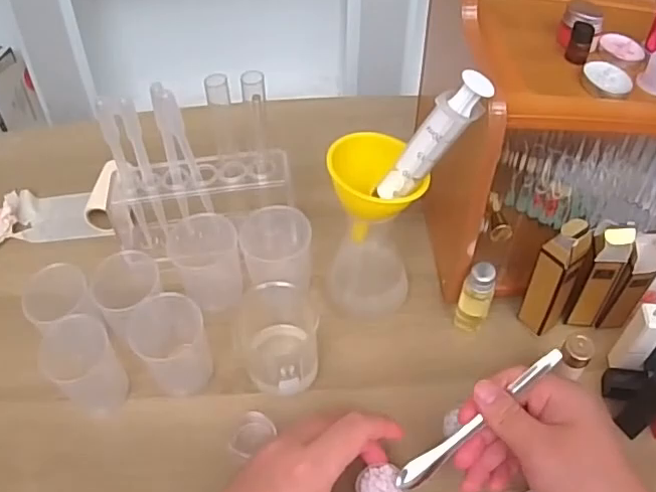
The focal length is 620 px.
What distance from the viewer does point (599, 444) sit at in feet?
1.012

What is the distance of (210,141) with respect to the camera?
1.458 ft

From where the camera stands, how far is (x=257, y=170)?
0.466 metres

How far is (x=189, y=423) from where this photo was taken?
432mm

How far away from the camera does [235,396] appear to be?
439mm

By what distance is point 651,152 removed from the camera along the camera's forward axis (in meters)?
0.533

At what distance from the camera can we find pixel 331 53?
1445mm

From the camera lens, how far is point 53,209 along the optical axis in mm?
564
